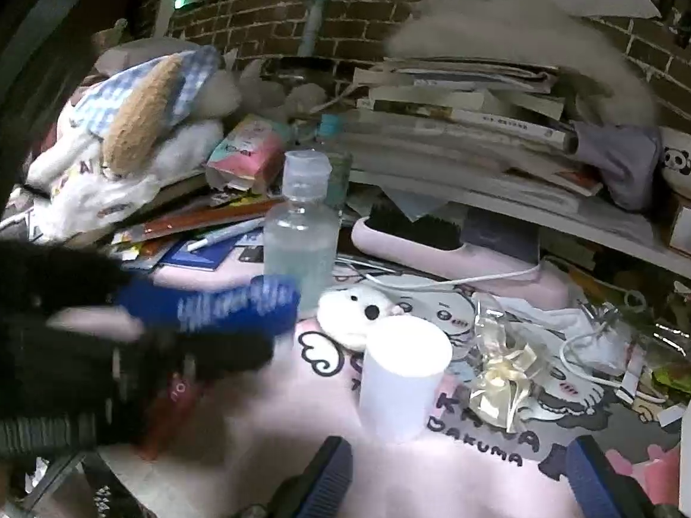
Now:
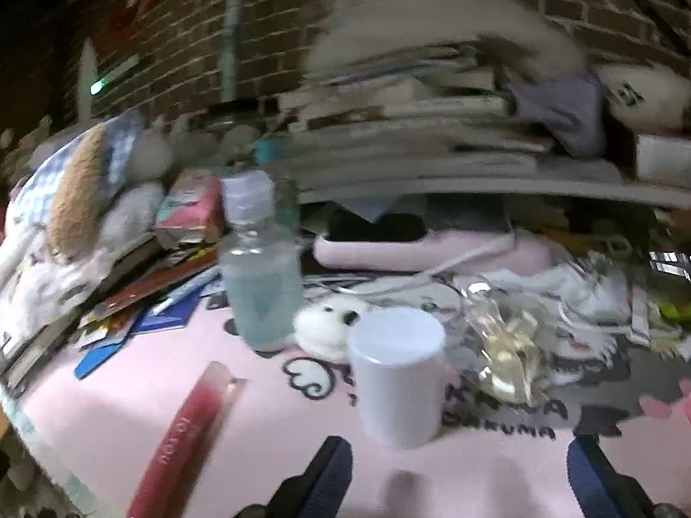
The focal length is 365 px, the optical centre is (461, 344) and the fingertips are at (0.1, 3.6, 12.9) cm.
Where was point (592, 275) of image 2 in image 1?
[600, 324]
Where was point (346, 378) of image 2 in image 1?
[354, 363]
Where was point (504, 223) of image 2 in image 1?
[534, 253]
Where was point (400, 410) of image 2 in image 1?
[394, 410]
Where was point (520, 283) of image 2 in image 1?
[532, 315]
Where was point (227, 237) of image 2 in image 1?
[276, 204]
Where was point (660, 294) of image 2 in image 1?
[658, 358]
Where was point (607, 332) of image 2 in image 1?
[597, 382]
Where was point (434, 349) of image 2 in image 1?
[440, 370]
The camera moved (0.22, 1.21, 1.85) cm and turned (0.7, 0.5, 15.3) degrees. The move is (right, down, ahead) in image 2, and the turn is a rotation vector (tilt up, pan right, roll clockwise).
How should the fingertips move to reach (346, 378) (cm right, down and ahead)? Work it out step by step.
Match in image 1: (354, 363)
Lens distortion: small
Without the rotation = (354, 363) rotated by (-0.7, -0.5, -15.3) degrees = (360, 396)
Parallax in y = 396 - 378 = 18 px
Pixels from centre = 396 - 344 = 52 px
Depth = (focal length * move down - pixels from centre * move ahead) / parallax = (365 * 1.21 - 52 * 1.85) / 18 = (441.65 - 96.2) / 18 = 345.45 / 18 = 19.2 cm
Right of the camera: about -6.3 cm
Down from the camera: about 1.9 cm
From the fingertips = (right, down, depth) - fingertips = (-6.3, 1.9, 19.2) - (0.1, 3.6, 12.9) = (-6.4, -1.7, 6.3) cm
Would the fingertips close on that exact spot? no
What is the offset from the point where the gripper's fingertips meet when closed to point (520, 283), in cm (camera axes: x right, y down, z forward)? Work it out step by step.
Match in image 1: (532, 315)
Lens distortion: small
Without the rotation = (532, 315) rotated by (-0.7, -0.5, -15.3) degrees = (519, 302)
Parallax in y = 302 - 283 = 19 px
Pixels from centre = 302 - 344 = -42 px
Depth = (focal length * move down - pixels from centre * move ahead) / parallax = (365 * 1.21 - (-42) * 1.85) / 19 = (441.65 - (-77.7)) / 19 = 519.35 / 19 = 27.3 cm
Right of the camera: about 4.6 cm
Down from the camera: about -4.6 cm
From the fingertips = (right, down, depth) - fingertips = (4.6, -4.6, 27.3) - (0.1, 3.6, 12.9) = (4.5, -8.2, 14.4) cm
Would the fingertips close on that exact spot? no
